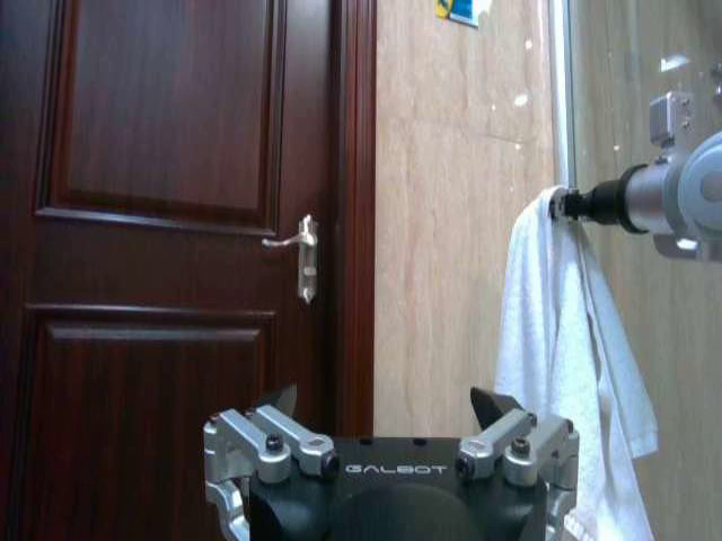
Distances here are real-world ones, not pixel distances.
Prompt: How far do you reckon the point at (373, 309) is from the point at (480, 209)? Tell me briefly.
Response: Close to 31.6 centimetres.

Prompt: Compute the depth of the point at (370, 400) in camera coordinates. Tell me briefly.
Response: About 70.8 centimetres from the camera.

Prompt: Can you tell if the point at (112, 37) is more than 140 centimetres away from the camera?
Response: No

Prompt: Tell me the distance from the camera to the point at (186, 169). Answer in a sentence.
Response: It's roughly 73.7 centimetres from the lens.

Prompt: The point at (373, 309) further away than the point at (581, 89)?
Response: No

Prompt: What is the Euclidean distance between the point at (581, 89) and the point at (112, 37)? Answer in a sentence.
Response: It comes to 107.0 centimetres.

